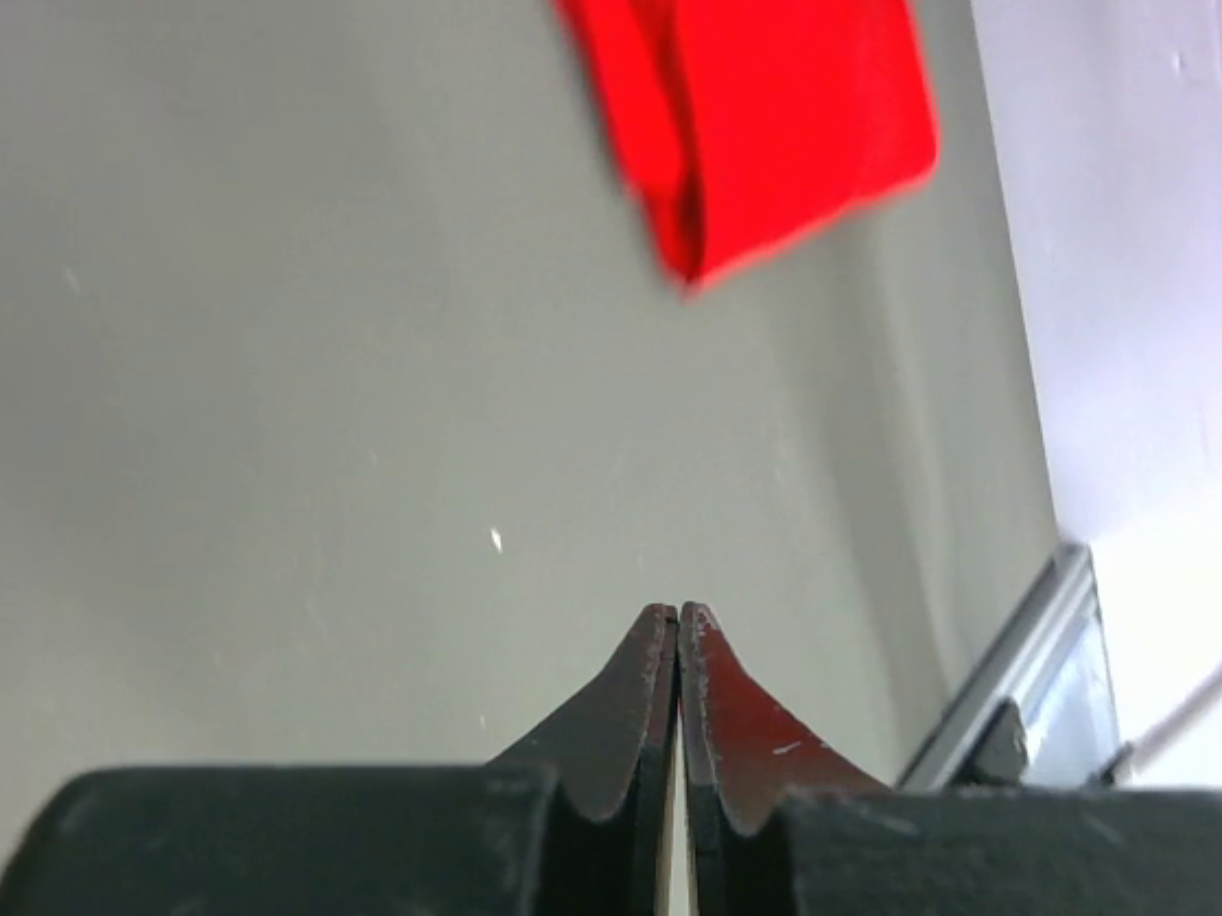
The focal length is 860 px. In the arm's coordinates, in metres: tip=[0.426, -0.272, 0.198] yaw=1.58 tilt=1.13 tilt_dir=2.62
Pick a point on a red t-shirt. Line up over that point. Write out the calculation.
Red t-shirt: at (759, 97)
Going straight down, the gripper lands at: (285, 584)
Offset right in the image ≈ 0.220 m
Offset up in the image ≈ 0.231 m
Image right, in the arm's axes = (cos(yaw), sin(yaw)) = (cos(1.58), sin(1.58)) = (-0.009, 1.000)
Image up, in the arm's axes = (-sin(yaw), cos(yaw)) = (-1.000, -0.009)
Move = offset right * image right + offset up * image up = 0.220 * (-0.009, 1.000) + 0.231 * (-1.000, -0.009) = (-0.233, 0.218) m
Goal = tip + move = (0.426, -0.272) + (-0.233, 0.218) = (0.193, -0.054) m
Distance to move = sqrt((-0.233)^2 + 0.218^2) = 0.319 m
Lined up before moving (within 0.02 m)? 0.319 >= 0.02, so no
